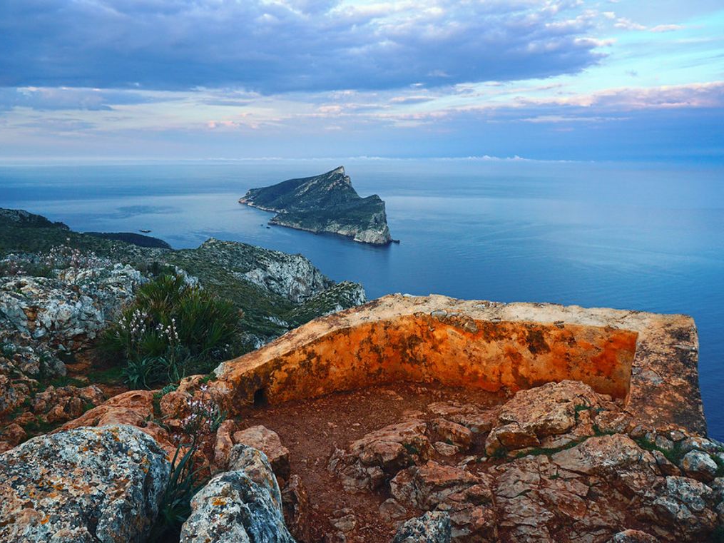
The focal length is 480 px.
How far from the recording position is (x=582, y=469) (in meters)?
4.06

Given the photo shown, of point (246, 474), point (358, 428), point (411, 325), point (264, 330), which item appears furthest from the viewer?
point (264, 330)

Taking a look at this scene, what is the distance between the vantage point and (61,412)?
14.9ft

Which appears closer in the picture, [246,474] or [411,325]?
[246,474]

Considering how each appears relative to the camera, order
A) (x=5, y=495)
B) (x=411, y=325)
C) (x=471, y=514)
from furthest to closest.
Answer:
(x=411, y=325)
(x=471, y=514)
(x=5, y=495)

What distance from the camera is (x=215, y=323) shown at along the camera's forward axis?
25.6 ft

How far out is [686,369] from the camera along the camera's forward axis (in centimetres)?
508

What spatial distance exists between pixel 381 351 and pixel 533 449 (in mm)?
2564

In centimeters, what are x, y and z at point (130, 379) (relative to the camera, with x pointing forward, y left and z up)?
(626, 309, -145)

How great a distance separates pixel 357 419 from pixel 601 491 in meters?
2.68

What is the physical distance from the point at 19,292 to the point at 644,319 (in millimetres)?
8747

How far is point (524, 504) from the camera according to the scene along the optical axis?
382 cm

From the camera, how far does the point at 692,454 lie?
389 cm

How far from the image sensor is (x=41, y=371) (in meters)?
5.90

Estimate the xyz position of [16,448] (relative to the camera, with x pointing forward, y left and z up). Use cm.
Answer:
(256, 191, -98)

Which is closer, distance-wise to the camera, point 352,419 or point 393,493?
point 393,493

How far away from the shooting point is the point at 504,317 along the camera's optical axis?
21.0ft

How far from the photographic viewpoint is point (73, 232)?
2987 centimetres

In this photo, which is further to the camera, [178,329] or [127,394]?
[178,329]

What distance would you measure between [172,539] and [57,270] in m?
10.3

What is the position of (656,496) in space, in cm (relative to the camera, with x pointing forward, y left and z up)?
(367, -216, -166)

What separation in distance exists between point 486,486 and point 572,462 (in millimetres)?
787

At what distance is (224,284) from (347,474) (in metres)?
21.3
